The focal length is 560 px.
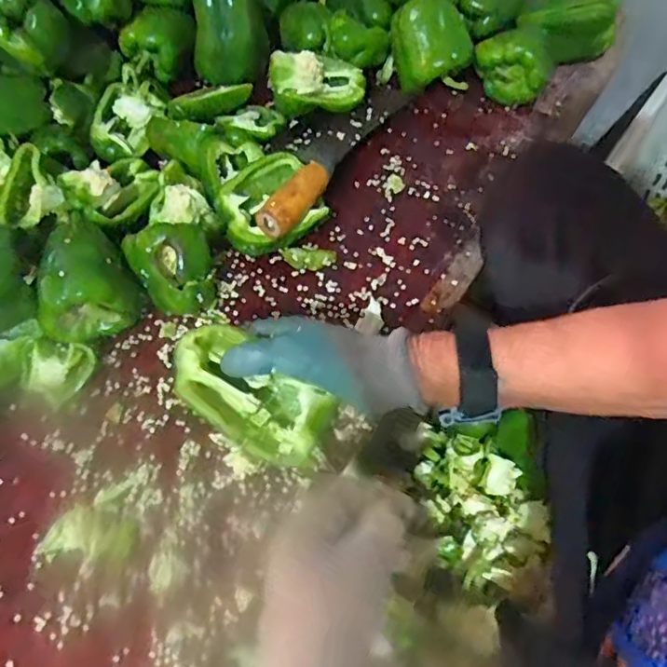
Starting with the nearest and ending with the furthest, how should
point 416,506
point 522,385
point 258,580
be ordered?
point 522,385
point 258,580
point 416,506

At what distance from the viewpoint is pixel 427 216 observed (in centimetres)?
54.6

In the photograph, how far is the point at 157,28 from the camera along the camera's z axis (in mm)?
580

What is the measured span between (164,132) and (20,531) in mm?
361

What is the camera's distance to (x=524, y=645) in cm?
40.5

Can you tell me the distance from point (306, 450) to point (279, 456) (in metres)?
0.022

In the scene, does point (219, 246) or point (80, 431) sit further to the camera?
point (219, 246)

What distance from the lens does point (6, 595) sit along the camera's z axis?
1.304ft

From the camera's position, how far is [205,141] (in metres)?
0.520

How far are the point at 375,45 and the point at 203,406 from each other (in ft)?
1.397

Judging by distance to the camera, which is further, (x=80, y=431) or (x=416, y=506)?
(x=416, y=506)

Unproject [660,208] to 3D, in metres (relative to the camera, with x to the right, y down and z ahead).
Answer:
(0.544, -0.209, 0.929)

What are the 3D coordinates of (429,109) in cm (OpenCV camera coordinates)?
(10.6, -24.7, 61.4)

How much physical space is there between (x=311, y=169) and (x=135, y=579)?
366 millimetres

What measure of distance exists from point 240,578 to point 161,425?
135mm

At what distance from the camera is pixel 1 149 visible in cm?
53.4

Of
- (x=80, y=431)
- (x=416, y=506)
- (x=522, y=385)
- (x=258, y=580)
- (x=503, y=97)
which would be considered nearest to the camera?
(x=522, y=385)

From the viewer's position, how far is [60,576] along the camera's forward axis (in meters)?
0.403

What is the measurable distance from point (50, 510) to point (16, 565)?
0.042 meters

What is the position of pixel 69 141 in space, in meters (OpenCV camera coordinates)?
(-0.266, -0.194, 0.562)

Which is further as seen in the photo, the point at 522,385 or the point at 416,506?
the point at 416,506

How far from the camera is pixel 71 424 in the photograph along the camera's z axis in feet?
1.497

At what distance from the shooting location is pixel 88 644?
1.256ft
